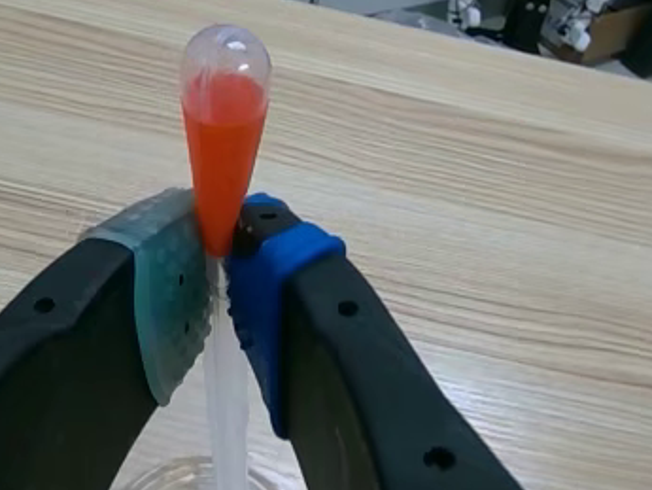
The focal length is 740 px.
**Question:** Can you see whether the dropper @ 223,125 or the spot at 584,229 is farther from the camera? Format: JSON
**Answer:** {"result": "spot at 584,229"}

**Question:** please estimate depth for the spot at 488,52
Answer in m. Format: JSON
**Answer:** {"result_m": 0.441}

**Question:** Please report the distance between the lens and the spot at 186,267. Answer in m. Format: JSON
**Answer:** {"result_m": 0.102}

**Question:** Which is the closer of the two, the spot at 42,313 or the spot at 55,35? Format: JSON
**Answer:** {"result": "spot at 42,313"}

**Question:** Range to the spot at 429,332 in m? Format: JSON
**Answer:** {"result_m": 0.298}

